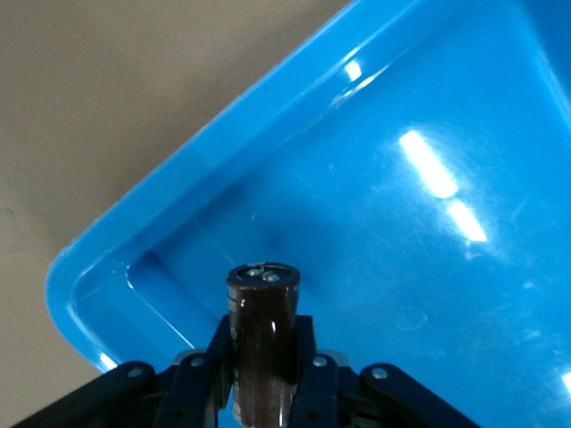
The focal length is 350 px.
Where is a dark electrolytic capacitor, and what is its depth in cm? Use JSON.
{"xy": [262, 289], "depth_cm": 12.3}
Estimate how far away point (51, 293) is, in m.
0.150
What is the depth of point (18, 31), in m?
0.144
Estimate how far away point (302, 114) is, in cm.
14.4
